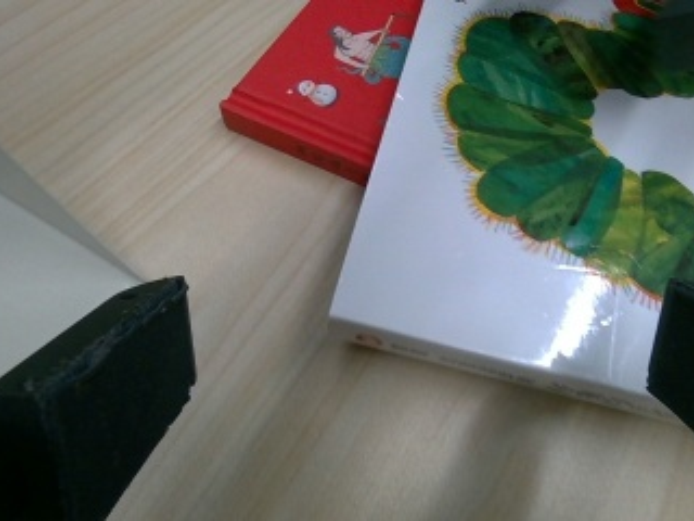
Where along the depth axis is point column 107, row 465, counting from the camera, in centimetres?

Estimated at 6.3 cm.

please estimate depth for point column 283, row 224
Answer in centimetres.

That's 14.7 cm.

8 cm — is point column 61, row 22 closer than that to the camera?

No.

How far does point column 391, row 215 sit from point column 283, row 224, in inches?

About 1.6 in.

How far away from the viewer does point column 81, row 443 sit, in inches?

Point column 81, row 443 sits about 2.3 in away.

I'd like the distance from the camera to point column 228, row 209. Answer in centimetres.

14.9 cm, roughly.

